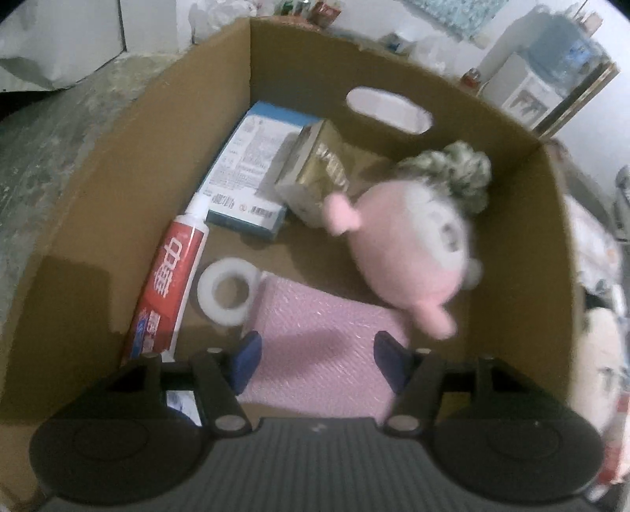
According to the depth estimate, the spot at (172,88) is 0.142 m from the camera.
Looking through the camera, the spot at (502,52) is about 0.983 m away.
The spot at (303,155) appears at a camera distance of 0.212 m.
